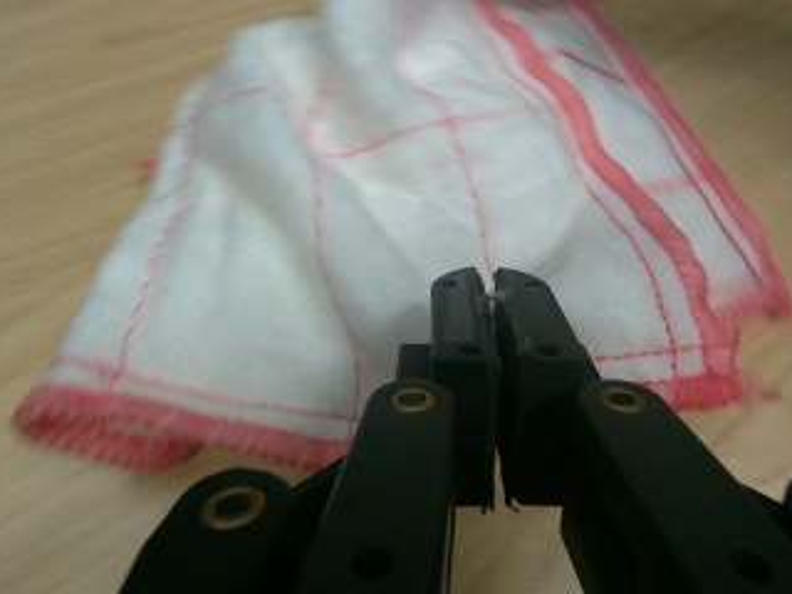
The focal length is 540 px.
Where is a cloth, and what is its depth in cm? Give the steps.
Location: (414, 139)
Opposite edges: (99, 269), (721, 173)
Size in pixels = sqrt((721 - 99)^2 + (269 - 173)^2) = 629 px
Real size: about 17.8 cm
Distance from the camera = focal length * real size / size in pixels = 540 * 17.8 / 629 = 15.3 cm
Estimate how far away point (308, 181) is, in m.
0.144
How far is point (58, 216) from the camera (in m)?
0.152
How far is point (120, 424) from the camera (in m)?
0.102
